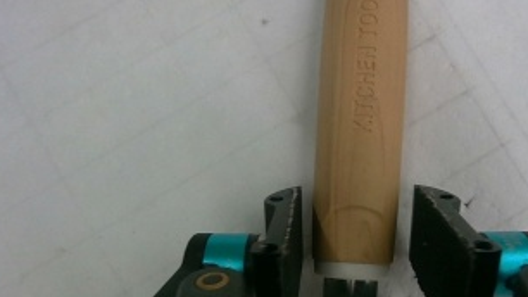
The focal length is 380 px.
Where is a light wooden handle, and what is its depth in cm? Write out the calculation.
Position in the image: (366, 19)
Edge pixels: (317, 127), (400, 131)
Span in pixels = √((400 - 317)² + (131 - 127)²) = 83 px
Physical span ≈ 2.1 cm
Depth = focal length · physical span / span in pixels = 380 · 2.1 / 83 = 9.6 cm
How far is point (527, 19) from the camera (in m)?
0.11
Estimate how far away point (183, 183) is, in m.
0.11
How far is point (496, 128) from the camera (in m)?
0.11
